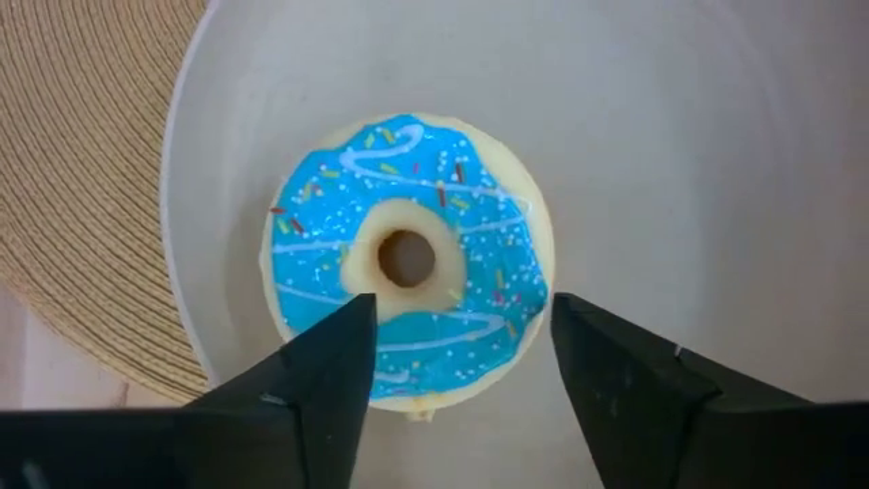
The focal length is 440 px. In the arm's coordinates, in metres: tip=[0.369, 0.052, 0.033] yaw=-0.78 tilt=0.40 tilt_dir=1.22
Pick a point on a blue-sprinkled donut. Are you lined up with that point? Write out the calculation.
Blue-sprinkled donut: at (406, 258)
Spot straight below the gripper: (476, 319)
Gap right in the picture ~ -0.020 m
Gap up in the picture ~ 0.015 m
Picture right, in the arm's axes = (cos(yaw), sin(yaw)) = (cos(-0.78), sin(-0.78)) = (0.711, -0.703)
Picture up, in the arm's axes = (-sin(yaw), cos(yaw)) = (0.703, 0.711)
Move = gap right * picture right + gap up * picture up = -0.020 * (0.711, -0.703) + 0.015 * (0.703, 0.711) = (-0.004, 0.025) m
Goal = tip + move = (0.369, 0.052) + (-0.004, 0.025) = (0.365, 0.077) m
Distance to move = sqrt((-0.004)**2 + 0.025**2) = 0.025 m
Lined up (within 0.02 m)? 0.025 >= 0.02, so no
